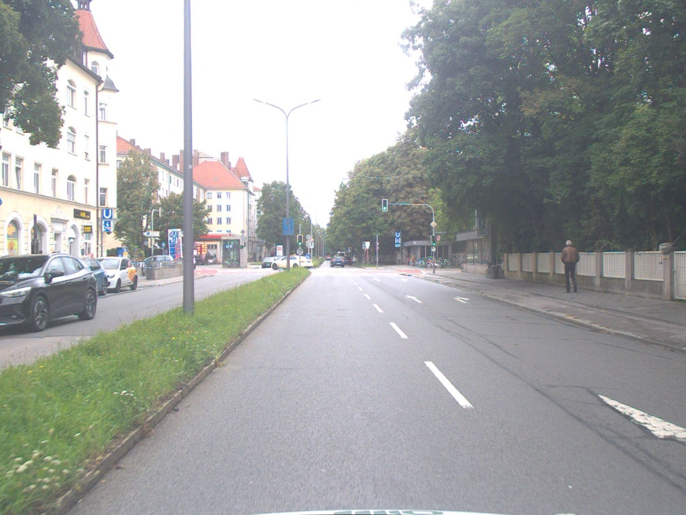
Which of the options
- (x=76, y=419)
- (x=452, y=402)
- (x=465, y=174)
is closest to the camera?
(x=76, y=419)

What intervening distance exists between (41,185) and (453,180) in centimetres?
2934

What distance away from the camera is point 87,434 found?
4.74 m

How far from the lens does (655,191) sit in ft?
66.7

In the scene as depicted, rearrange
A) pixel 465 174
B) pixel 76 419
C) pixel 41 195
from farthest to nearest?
pixel 41 195
pixel 465 174
pixel 76 419

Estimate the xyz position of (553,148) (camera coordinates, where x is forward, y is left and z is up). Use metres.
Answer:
(29.72, -9.08, 4.47)

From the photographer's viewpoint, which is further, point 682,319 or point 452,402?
point 682,319

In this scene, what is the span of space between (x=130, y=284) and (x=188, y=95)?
902 inches

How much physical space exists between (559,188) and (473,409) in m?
21.7

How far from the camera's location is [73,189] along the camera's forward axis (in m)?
54.2

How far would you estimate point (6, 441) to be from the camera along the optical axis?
4120mm

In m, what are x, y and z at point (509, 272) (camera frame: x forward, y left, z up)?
(40.24, -9.72, -0.83)

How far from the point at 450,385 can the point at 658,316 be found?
11310 millimetres

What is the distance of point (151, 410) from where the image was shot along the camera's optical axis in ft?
19.5

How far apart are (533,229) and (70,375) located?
3385 cm

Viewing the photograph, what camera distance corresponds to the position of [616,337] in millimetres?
14240

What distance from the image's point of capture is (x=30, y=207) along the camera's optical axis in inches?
1796

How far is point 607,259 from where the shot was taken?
25886mm

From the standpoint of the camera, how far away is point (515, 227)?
37.6m

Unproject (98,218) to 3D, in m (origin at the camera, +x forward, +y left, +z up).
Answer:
(58.97, 20.68, 3.19)

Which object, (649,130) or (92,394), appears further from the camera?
(649,130)

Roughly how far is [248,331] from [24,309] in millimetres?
5163

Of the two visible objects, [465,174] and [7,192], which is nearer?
[465,174]
